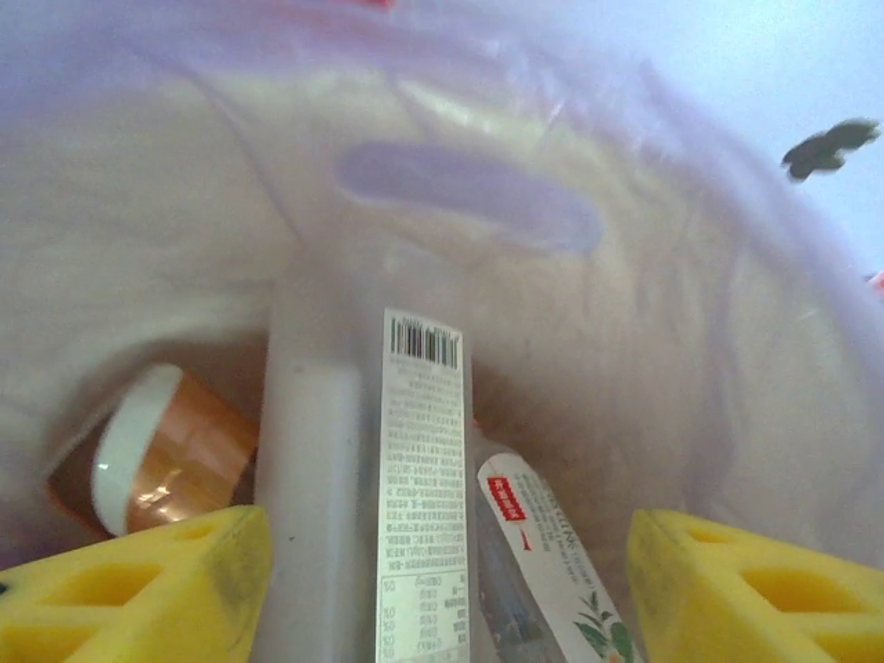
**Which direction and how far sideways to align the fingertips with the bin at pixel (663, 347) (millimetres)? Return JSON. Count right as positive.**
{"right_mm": 68}

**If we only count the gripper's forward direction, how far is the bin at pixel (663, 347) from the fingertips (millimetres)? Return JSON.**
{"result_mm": 82}

